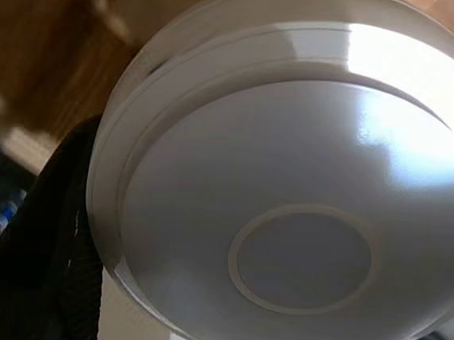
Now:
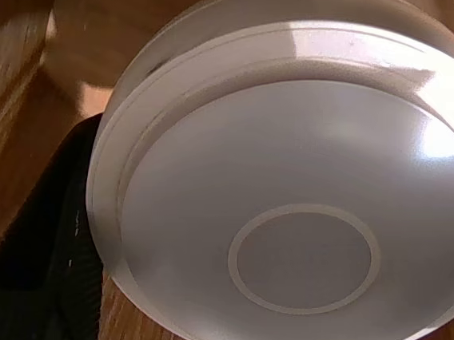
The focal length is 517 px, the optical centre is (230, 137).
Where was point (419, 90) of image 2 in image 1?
moved
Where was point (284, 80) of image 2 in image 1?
moved
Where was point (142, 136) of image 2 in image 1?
moved
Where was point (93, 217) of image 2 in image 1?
on the gripper
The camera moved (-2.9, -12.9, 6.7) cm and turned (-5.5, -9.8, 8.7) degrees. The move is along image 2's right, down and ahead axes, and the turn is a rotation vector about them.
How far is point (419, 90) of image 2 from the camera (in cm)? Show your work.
Same point in image 1: it moved, so can't triangulate
Depth by eye ≈ 7.4 cm
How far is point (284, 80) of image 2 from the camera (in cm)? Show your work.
Same point in image 1: it moved, so can't triangulate
Depth by eye ≈ 7.2 cm
